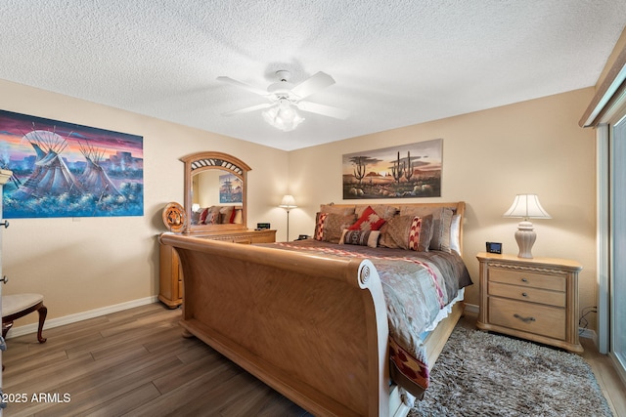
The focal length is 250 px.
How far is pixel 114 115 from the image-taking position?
2.94m

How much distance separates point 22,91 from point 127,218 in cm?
149

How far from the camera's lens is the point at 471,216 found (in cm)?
297

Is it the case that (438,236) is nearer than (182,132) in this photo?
Yes

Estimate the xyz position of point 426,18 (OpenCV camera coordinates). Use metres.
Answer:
(0.70, -1.17, 1.55)

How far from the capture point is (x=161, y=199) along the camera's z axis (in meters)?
3.33

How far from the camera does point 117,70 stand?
2162 millimetres

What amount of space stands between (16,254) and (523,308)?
471cm

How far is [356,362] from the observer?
1.24 metres

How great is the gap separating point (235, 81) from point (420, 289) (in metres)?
1.95

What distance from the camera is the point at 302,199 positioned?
15.8ft

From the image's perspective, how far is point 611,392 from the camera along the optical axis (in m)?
1.64

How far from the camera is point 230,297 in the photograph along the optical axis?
1.94 meters

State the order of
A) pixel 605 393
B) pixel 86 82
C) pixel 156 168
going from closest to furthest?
pixel 605 393, pixel 86 82, pixel 156 168

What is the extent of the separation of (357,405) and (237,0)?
89.5 inches

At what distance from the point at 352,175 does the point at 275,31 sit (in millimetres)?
2613

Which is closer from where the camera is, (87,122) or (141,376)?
(141,376)

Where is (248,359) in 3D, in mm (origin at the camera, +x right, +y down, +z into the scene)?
(-438, 1035, 1722)

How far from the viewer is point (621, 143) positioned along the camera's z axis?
192 cm

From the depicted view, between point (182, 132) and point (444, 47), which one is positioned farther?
point (182, 132)

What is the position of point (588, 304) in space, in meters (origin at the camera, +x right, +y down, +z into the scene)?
(2.57, 0.89, 2.35)

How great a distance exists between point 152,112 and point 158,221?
136cm

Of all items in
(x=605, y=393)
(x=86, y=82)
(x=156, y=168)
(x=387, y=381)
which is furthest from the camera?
(x=156, y=168)
